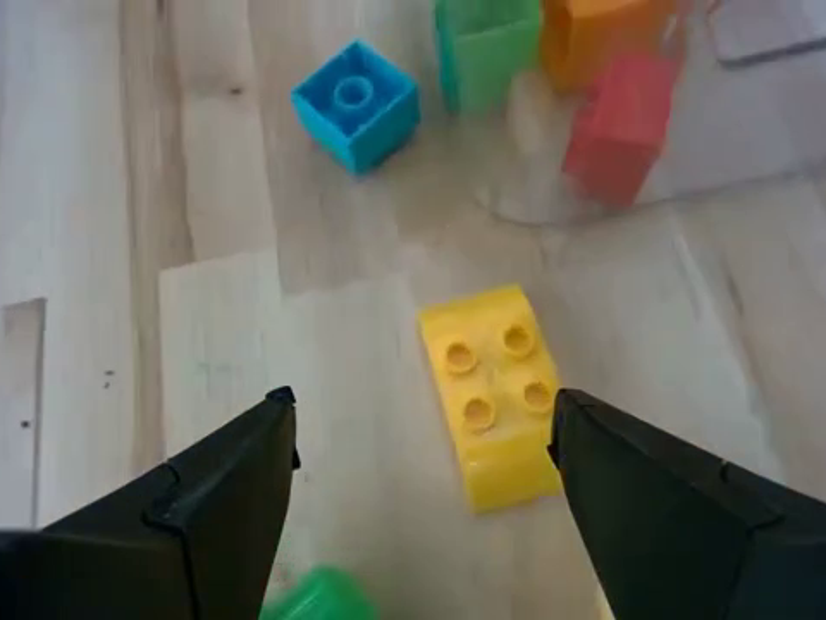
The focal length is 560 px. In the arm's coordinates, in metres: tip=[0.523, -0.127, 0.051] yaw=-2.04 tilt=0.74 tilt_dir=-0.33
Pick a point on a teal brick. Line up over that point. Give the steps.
Teal brick: at (486, 28)
Spot straight below the gripper: (439, 454)
Gap right in the picture ≈ 0.020 m
Gap up in the picture ≈ 0.119 m
Picture right, in the arm's axes = (cos(yaw), sin(yaw)) = (cos(-2.04), sin(-2.04)) = (-0.452, -0.892)
Picture up, in the arm's axes = (-sin(yaw), cos(yaw)) = (0.892, -0.452)
Move = gap right * picture right + gap up * picture up = 0.020 * (-0.452, -0.892) + 0.119 * (0.892, -0.452) = (0.097, -0.072) m
New position = tip + move = (0.523, -0.127) + (0.097, -0.072) = (0.620, -0.199) m
Distance to move = sqrt(0.097^2 + (-0.072)^2) = 0.121 m
Lined up already (within 0.02 m)? 0.121 >= 0.02, so no
